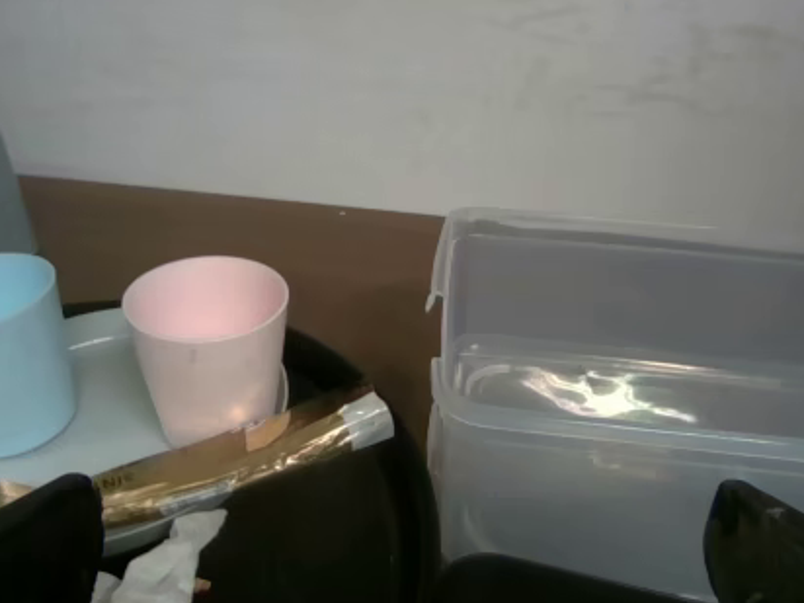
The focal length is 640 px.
If this photo were cropped to just its right half, would most of the pink cup survive the crop? no
If the photo were mistakenly rotated 180 degrees and then flipped left-to-right, which side of centre would the pink cup be on, left or right? left
